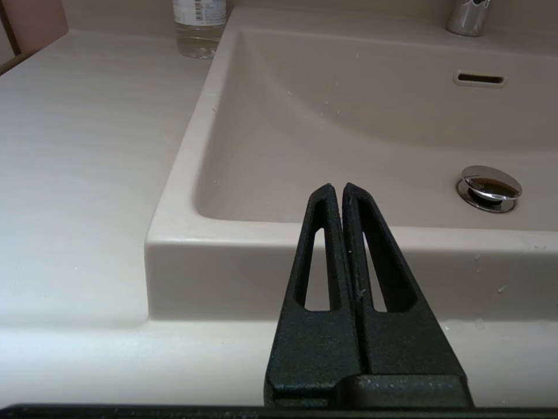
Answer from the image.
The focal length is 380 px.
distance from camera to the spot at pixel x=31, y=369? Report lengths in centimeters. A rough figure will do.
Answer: 18
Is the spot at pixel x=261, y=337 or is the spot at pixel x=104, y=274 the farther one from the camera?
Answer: spot at pixel x=104, y=274
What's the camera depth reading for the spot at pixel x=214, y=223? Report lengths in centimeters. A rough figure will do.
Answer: 18
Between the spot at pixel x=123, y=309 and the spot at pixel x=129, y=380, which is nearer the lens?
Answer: spot at pixel x=129, y=380
